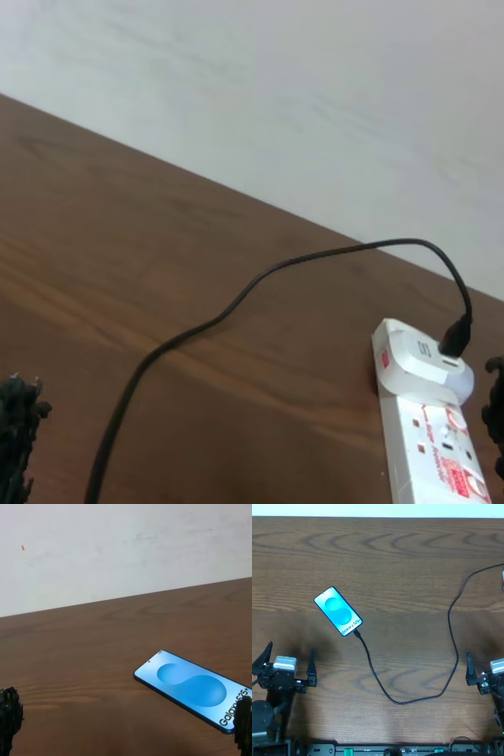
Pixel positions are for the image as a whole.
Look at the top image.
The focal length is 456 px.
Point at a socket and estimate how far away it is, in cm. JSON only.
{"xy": [440, 455], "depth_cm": 29.7}
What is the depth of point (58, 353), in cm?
29.6
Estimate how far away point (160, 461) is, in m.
0.26
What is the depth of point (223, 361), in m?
0.34
